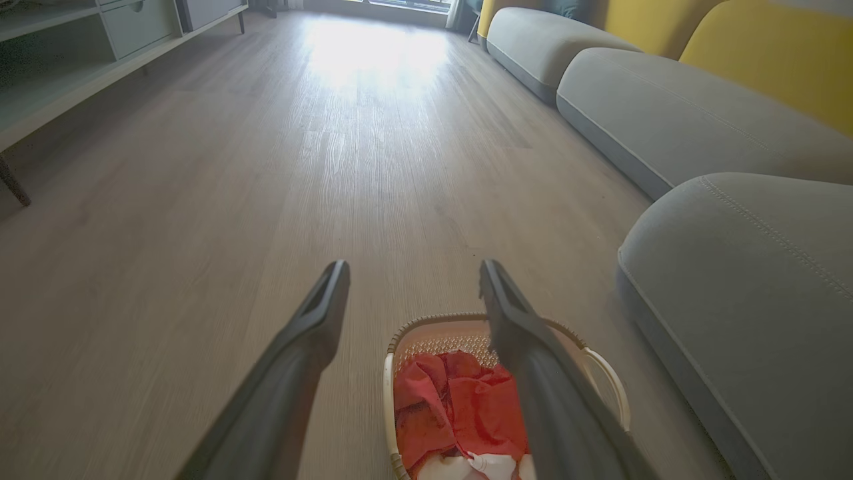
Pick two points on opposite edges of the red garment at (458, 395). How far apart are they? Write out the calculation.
Actual size ≈ 14.0 cm
Endpoints: (455, 352), (463, 454)
Apparent size = √((463 − 455)² + (454 − 352)²) = 102 px
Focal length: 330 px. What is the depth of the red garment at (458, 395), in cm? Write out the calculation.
Depth = focal length × actual size / apparent size = 330 × 14.0 / 102 = 45.3 cm
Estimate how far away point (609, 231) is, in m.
0.98
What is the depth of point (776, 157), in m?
0.74
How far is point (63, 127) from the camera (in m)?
1.01
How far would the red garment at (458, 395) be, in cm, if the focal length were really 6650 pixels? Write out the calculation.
Depth = focal length × actual size / apparent size = 6650 × 14.0 / 102 = 912.7 cm
